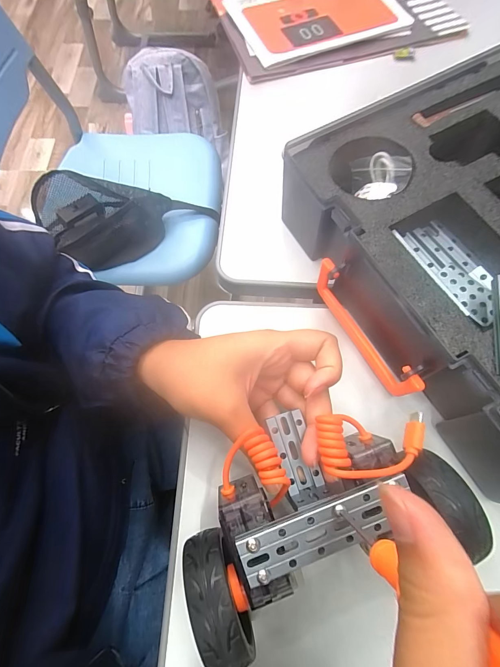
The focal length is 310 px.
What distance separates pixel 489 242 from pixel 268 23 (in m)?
0.417

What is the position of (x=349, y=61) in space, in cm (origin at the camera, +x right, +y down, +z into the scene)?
(12.2, -33.3, 42.3)

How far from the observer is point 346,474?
6.30 inches

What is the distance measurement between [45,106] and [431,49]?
145.4 centimetres

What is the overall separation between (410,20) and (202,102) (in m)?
0.670

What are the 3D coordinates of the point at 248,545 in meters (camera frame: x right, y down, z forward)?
(-0.001, 0.108, 0.151)

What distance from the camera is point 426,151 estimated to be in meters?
0.260

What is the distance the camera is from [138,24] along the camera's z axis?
160.5 centimetres

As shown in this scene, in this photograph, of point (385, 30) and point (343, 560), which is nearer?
point (343, 560)

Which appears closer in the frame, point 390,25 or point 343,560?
point 343,560

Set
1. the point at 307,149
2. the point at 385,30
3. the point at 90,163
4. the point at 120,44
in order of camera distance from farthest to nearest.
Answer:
the point at 120,44
the point at 90,163
the point at 385,30
the point at 307,149

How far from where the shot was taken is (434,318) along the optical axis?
0.203 meters

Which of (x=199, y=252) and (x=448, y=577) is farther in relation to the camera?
(x=199, y=252)

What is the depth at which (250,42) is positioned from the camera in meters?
0.421

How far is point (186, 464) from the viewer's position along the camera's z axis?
0.231 metres

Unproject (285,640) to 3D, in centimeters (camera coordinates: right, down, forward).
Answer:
(2.2, 19.7, 18.6)

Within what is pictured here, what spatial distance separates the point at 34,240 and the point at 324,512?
0.319 metres

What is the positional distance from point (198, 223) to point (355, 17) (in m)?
0.374

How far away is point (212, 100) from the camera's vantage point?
3.104 ft

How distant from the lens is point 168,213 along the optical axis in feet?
2.130

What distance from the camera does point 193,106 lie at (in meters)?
0.959

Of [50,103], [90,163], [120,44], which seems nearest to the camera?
[90,163]

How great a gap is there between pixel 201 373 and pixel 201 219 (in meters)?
0.537
